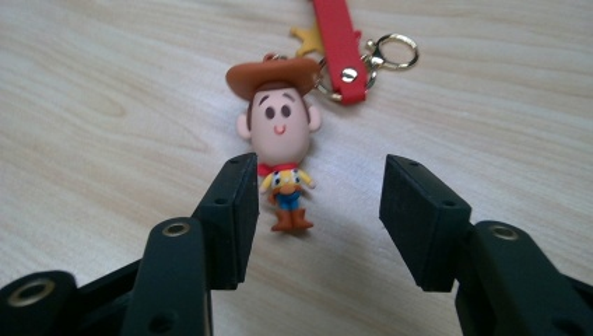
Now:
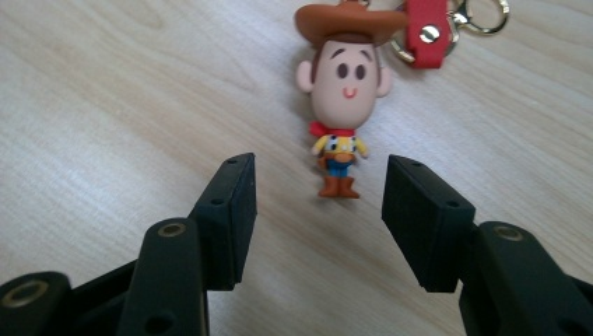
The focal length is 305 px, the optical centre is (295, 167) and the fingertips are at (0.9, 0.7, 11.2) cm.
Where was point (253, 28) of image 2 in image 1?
[201, 101]
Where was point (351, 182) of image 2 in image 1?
[303, 213]
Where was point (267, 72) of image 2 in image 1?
[216, 132]
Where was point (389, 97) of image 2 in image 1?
[328, 133]
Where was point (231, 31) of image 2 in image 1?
[182, 107]
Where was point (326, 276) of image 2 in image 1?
[296, 316]
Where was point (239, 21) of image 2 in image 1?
[189, 98]
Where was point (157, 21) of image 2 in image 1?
[120, 111]
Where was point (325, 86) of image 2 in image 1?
[259, 129]
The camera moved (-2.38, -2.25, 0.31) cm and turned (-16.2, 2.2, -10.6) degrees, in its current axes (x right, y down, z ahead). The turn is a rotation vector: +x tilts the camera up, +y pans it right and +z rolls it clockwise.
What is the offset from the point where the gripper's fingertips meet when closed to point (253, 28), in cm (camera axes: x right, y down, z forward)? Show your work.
Same point in image 1: (201, 101)
Lens distortion: small
Corrected for the turn = (201, 101) rotated by (16.2, -2.2, 10.6) degrees = (200, -20)
Parallax in x = 200 - 253 = -53 px
Pixels from centre = 200 - 295 = -95 px
Depth = (focal length * move right - pixels from centre * move ahead) / parallax = (305 * (-2.38) - (-95) * 0.31) / (-53) = (-725.9 - (-29.45)) / (-53) = -696.45 / (-53) = 13.1 cm
Right of the camera = (x - centre x) * depth / focal length = (253 - 295) * 13.1 / 305 = -1.8 cm
Down from the camera = (y - centre y) * depth / focal length = (28 - 167) * 13.1 / 305 = -6.0 cm
Offset = (right, down, depth) - fingertips = (-1.8, -6.0, 13.1) - (0.9, 0.7, 11.2) = (-2.7, -6.7, 1.9) cm
Would closing now pinch that exact spot? no
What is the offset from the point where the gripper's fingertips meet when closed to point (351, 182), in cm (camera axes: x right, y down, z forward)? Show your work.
Same point in image 1: (303, 213)
Lens distortion: small
Corrected for the turn = (303, 213) rotated by (16.2, -2.2, 10.6) degrees = (291, 126)
Parallax in x = 291 - 351 = -60 px
Pixels from centre = 291 - 295 = -4 px
Depth = (focal length * move right - pixels from centre * move ahead) / parallax = (305 * (-2.38) - (-4) * 0.31) / (-60) = (-725.9 - (-1.24)) / (-60) = -724.66 / (-60) = 12.1 cm
Right of the camera = (x - centre x) * depth / focal length = (351 - 295) * 12.1 / 305 = 2.2 cm
Down from the camera = (y - centre y) * depth / focal length = (182 - 167) * 12.1 / 305 = 0.6 cm
Offset = (right, down, depth) - fingertips = (2.2, 0.6, 12.1) - (0.9, 0.7, 11.2) = (1.3, -0.1, 0.9) cm
Would closing now pinch that exact spot? maybe
